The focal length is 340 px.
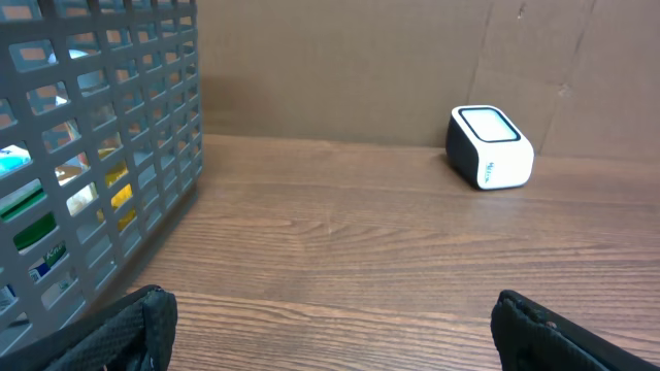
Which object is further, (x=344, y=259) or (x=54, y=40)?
(x=344, y=259)

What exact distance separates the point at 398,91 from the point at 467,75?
0.114 meters

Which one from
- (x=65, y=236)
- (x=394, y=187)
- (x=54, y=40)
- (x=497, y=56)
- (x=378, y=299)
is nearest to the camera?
(x=54, y=40)

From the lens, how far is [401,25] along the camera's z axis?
525 mm

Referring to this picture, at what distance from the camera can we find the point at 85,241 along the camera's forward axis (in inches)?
8.74

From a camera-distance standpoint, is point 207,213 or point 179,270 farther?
point 207,213

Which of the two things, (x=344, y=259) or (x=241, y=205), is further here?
(x=241, y=205)

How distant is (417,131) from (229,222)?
0.376 meters

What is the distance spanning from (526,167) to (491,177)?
0.057m

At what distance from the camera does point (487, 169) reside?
1.510ft

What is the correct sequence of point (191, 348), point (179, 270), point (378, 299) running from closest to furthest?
point (191, 348), point (378, 299), point (179, 270)

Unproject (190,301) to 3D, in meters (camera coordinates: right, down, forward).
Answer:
(-0.127, 0.104, 0.300)

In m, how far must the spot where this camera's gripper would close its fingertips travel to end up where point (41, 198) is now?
0.186

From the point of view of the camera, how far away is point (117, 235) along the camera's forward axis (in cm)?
25.6

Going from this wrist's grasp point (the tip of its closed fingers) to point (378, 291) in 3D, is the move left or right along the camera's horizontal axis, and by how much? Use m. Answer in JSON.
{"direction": "right", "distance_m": 0.046}

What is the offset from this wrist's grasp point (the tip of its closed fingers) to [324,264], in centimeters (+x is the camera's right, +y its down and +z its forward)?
(-0.6, 4.7, 25.0)

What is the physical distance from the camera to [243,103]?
24.61 inches

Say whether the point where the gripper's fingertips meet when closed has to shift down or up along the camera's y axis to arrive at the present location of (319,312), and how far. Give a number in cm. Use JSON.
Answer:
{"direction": "down", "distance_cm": 7.8}

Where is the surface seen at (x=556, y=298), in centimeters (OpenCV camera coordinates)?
(21.3, 10.6, 31.4)

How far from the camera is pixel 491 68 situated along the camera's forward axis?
21.27 inches

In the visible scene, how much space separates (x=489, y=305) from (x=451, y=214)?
144 millimetres

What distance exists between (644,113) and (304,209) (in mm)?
584

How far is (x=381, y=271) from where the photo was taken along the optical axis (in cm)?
33.9

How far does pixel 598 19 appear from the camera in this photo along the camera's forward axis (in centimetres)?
49.0

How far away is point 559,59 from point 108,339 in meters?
0.651

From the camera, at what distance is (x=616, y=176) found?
20.85 inches

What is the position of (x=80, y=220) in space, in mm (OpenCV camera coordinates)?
(-162, 22, 214)
